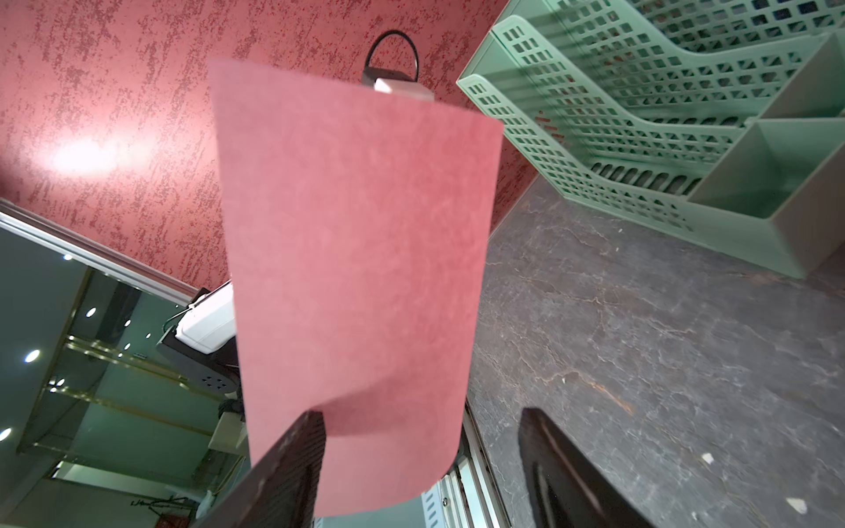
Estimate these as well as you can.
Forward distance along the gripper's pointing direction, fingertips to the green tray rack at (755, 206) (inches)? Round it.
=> about 9in
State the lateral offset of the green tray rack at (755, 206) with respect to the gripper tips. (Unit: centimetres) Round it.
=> 33cm right
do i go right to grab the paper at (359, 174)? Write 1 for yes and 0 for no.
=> 0
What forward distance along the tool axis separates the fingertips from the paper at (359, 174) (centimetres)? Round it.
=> about 1cm
